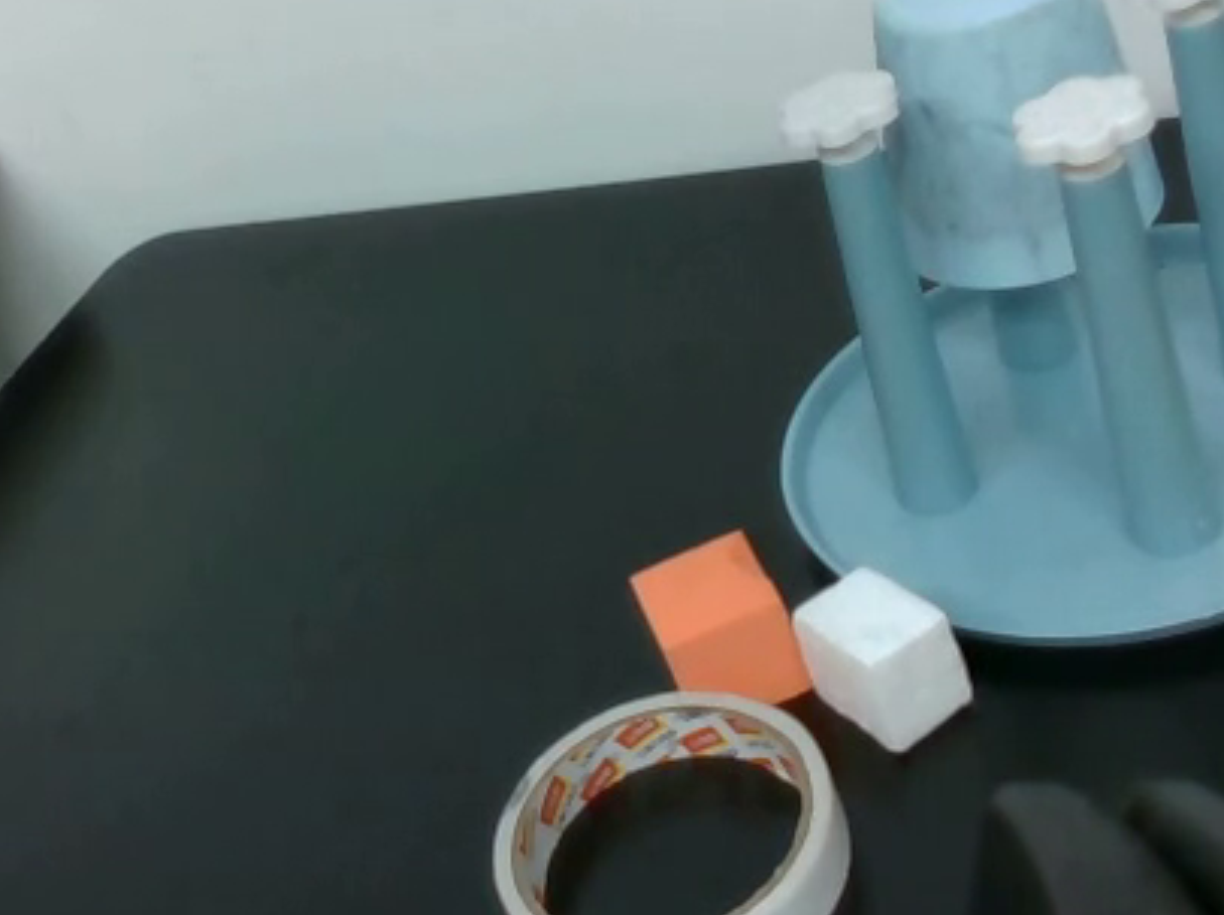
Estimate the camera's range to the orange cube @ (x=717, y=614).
That's 48.0 centimetres.
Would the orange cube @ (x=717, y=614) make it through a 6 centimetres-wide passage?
yes
